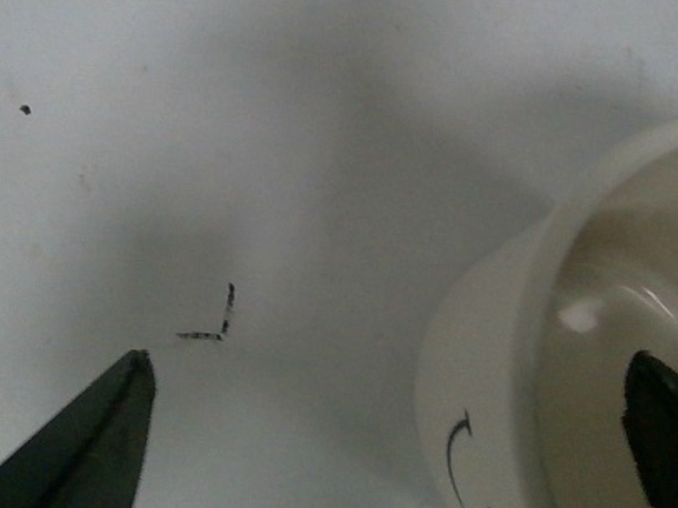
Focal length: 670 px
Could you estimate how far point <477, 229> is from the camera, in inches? 7.4
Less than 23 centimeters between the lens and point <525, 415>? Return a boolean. True
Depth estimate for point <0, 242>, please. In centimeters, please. 17.3
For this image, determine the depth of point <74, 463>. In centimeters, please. 7.5
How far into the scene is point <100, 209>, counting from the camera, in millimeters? 178
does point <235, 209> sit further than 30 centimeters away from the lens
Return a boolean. False
